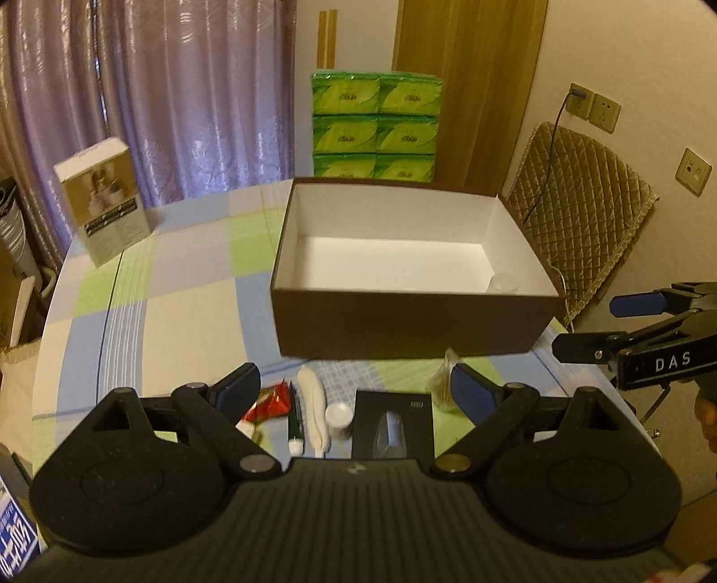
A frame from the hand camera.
> Determine whether point (182, 210) or point (362, 350) is closer to the camera.
Point (362, 350) is closest.
> What distance is there between point (338, 264) and point (349, 318)?
~191 mm
> Which has the larger distance to the camera, point (304, 296) or point (338, 264)?
The farther one is point (338, 264).
> How much distance separates the camera from point (349, 318)?
Somewhere near 346 mm.
